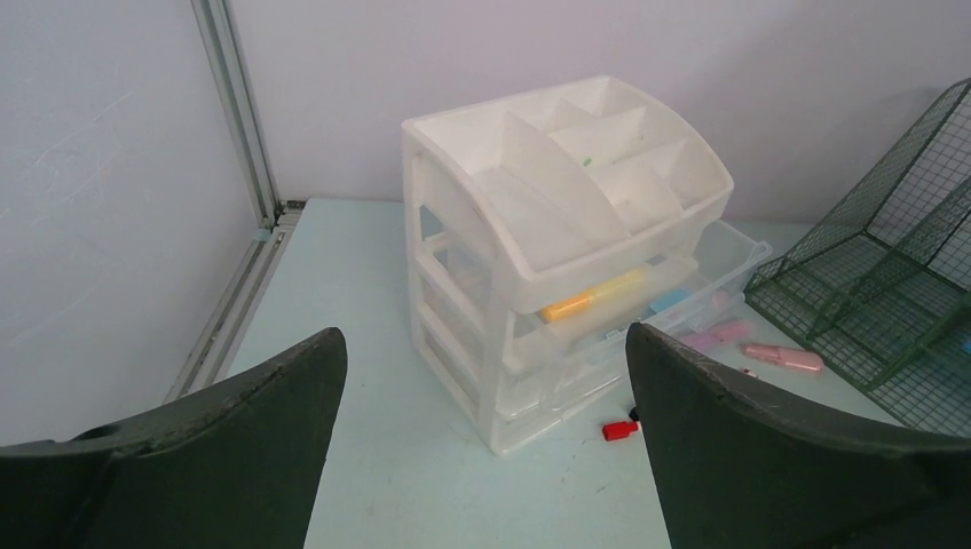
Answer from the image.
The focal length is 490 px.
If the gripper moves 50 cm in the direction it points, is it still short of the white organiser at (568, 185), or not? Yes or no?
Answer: no
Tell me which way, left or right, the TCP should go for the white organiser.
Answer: right
